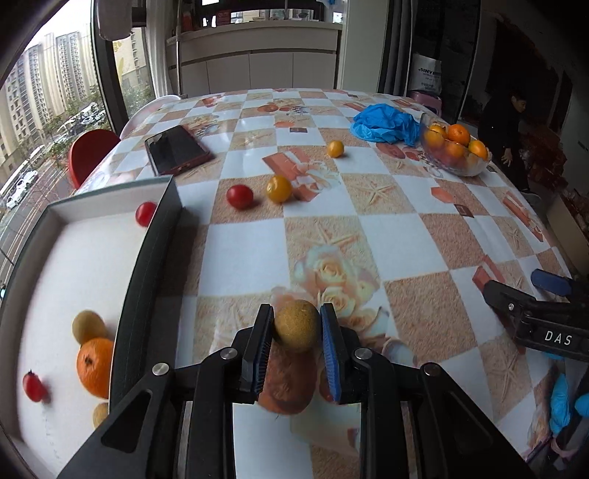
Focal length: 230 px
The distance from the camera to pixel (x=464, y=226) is 19 centimetres.
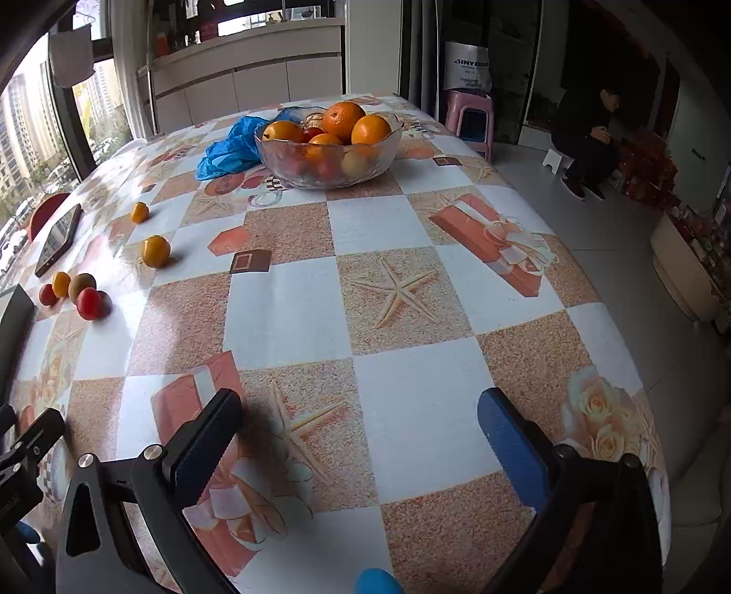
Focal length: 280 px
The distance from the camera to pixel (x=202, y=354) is 12 centimetres.
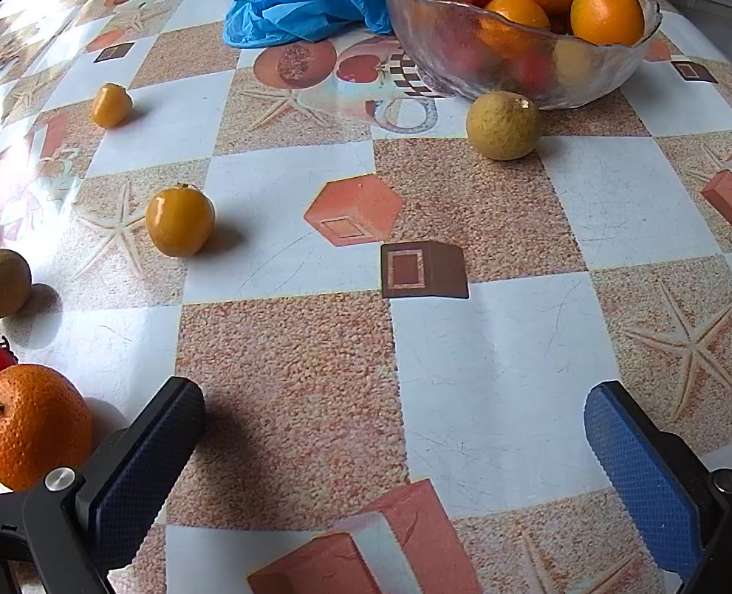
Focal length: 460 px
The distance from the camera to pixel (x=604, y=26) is 14 centimetres.
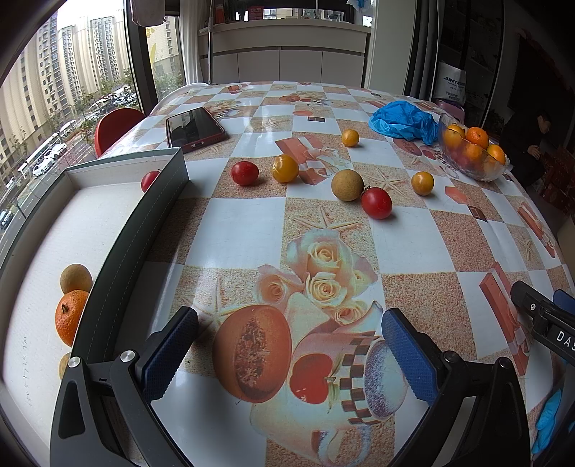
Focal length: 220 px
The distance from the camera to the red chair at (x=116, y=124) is 59 centimetres.
